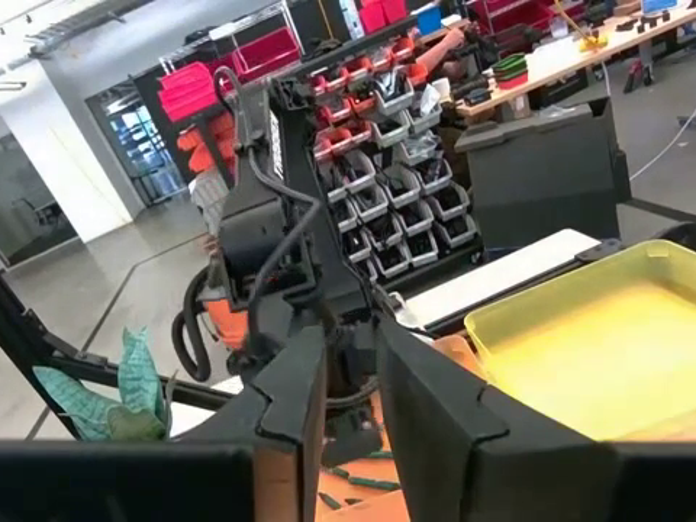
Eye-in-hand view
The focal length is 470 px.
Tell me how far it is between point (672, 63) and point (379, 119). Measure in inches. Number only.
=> 133.3
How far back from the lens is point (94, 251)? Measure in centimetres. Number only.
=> 511.3
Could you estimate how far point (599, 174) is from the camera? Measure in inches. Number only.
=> 73.3
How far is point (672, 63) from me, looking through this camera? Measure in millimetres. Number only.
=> 4123
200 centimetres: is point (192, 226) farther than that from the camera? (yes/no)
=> yes
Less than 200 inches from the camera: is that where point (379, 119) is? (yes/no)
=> yes
